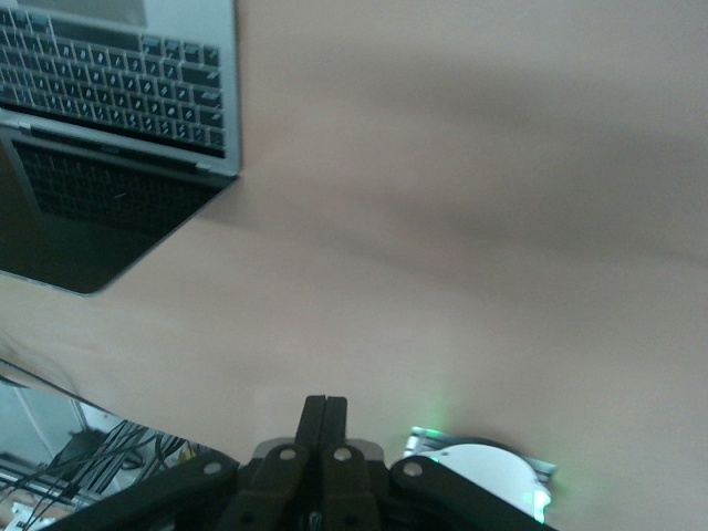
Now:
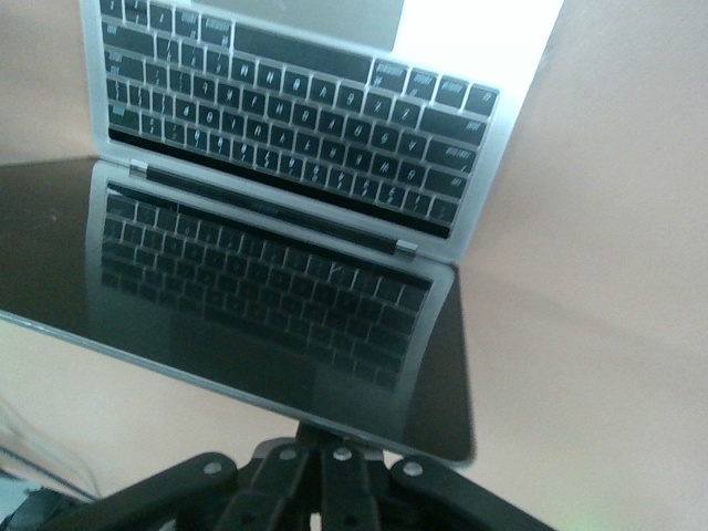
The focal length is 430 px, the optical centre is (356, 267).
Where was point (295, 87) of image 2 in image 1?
[100, 60]
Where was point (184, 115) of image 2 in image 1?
[40, 86]
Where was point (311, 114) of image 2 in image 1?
[116, 78]
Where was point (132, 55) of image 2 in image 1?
out of view
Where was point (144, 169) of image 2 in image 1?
[29, 129]
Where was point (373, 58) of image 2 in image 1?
[139, 34]
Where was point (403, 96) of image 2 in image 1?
[165, 59]
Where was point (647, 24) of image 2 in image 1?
out of view
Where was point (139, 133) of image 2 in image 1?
[17, 102]
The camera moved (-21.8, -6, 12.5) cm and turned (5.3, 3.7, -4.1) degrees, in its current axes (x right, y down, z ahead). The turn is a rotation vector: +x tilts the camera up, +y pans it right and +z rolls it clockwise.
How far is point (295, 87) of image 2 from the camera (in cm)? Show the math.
Same point in image 1: (100, 60)
Lens distortion: small
Corrected for the turn = (100, 60) rotated by (-5.3, -3.7, 4.1) degrees = (87, 82)
Parallax in x = 87 − 295 = -208 px
Pixels from centre = 87 − 356 = -269 px
Depth = (focal length × move right − pixels from centre × move ahead) ÷ parallax = (430 × (-21.8) − (-269) × 12.5) ÷ (-208) = (-9374 − (-3362.5)) ÷ (-208) = -6011.5 ÷ (-208) = 28.9 cm
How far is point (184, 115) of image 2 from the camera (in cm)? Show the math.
Same point in image 1: (40, 86)
Lens distortion: small
Corrected for the turn = (40, 86) rotated by (-5.3, -3.7, 4.1) degrees = (21, 101)
Parallax in x = 21 − 184 = -163 px
Pixels from centre = 21 − 356 = -335 px
Depth = (focal length × move right − pixels from centre × move ahead) ÷ parallax = (430 × (-21.8) − (-335) × 12.5) ÷ (-163) = (-9374 − (-4187.5)) ÷ (-163) = -5186.5 ÷ (-163) = 31.8 cm
